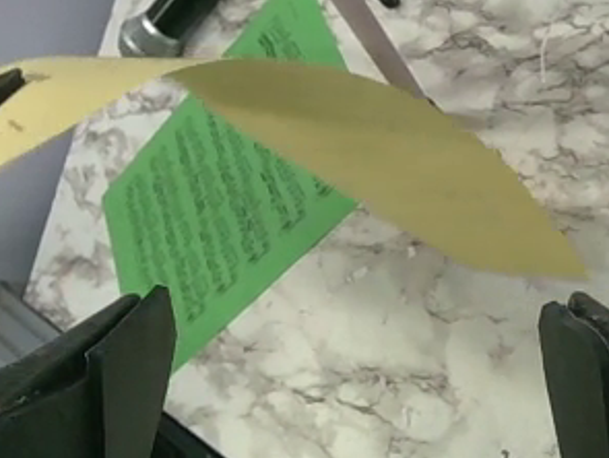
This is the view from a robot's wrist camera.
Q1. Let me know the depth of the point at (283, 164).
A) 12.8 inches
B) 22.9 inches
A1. B) 22.9 inches

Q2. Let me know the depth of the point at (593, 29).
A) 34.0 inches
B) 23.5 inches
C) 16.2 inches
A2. C) 16.2 inches

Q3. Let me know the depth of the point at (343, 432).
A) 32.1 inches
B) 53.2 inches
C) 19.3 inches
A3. C) 19.3 inches

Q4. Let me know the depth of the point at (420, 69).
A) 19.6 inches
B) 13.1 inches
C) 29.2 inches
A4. A) 19.6 inches

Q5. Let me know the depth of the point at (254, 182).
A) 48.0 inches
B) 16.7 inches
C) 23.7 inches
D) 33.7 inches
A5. C) 23.7 inches

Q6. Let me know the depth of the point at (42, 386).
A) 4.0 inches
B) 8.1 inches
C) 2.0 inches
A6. A) 4.0 inches

